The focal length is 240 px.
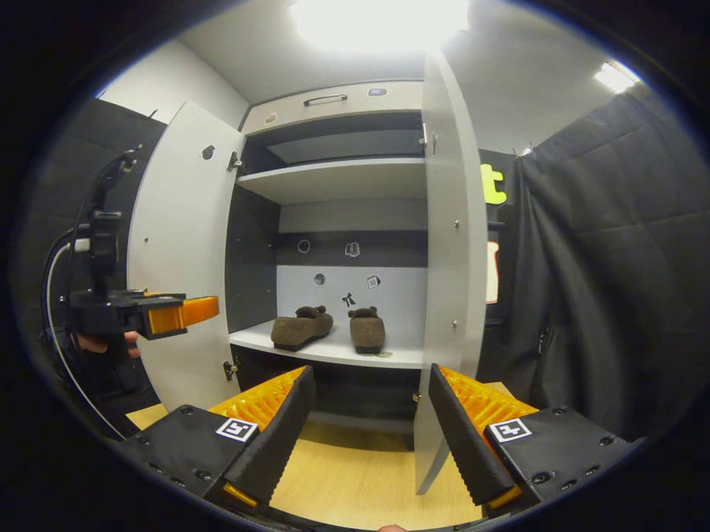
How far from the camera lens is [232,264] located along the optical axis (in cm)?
55.6

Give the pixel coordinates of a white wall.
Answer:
(173, 77)

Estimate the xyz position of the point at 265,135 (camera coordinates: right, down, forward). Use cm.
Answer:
(-26.4, -42.4, 54.6)

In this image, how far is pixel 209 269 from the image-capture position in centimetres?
46.8

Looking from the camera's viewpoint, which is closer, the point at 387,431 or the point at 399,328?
the point at 387,431

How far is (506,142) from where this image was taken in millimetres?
1021

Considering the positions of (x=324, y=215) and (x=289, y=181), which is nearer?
(x=289, y=181)

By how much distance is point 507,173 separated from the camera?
1034 mm

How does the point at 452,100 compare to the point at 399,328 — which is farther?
the point at 399,328

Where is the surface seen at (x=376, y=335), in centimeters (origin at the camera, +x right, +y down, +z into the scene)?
(4.2, 16.2, 46.2)

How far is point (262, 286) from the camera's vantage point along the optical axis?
2.267 feet

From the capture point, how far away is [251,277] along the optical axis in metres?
0.639

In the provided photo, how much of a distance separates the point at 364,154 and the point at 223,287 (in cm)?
60.7

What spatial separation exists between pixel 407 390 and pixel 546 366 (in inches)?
31.16

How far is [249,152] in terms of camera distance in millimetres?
566

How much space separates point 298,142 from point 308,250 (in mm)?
393

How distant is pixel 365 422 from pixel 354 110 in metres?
0.827

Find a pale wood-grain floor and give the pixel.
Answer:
(358, 480)

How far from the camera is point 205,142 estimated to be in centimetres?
39.9
